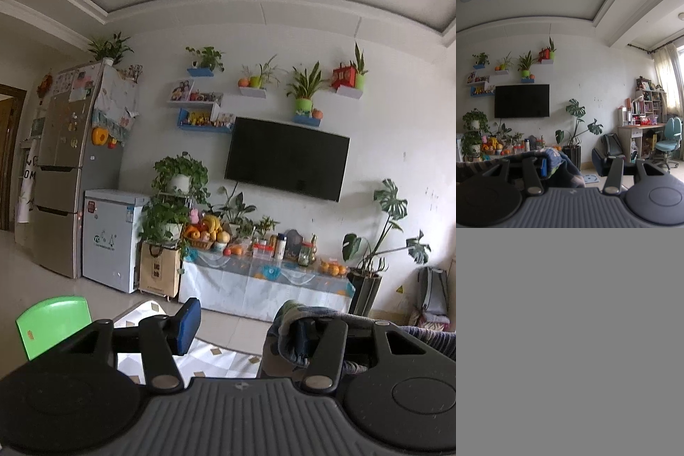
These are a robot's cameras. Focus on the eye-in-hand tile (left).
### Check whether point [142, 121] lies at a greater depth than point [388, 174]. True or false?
True.

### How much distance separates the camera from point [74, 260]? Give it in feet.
The z-distance from the camera to point [74, 260] is 6.2 feet.

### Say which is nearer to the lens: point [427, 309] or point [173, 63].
Of point [427, 309] and point [173, 63], nearest the camera position is point [427, 309].

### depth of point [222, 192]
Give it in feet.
From where the picture was taken, point [222, 192] is about 6.9 feet away.

